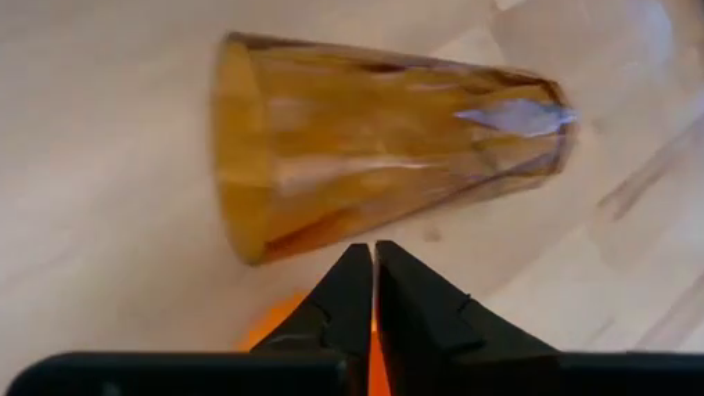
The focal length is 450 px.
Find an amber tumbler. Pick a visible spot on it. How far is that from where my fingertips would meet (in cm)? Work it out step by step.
Where the fingertips would meet: pixel (361, 264), depth ≈ 11.0 cm
Amber tumbler: pixel (366, 133), depth ≈ 15.4 cm
Ahead = object depth - fingertip depth = 15.4 - 11.0 = 4.4 cm
Right of the fingertips ≈ 0.6 cm
Down from the fingertips ≈ -3.7 cm
Distance = √(ahead² + right² + down²) = √(4.4² + 0.6² + (-3.7)²) = 5.8 cm
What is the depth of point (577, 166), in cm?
28.6
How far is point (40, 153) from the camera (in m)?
0.188
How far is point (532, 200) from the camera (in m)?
0.272
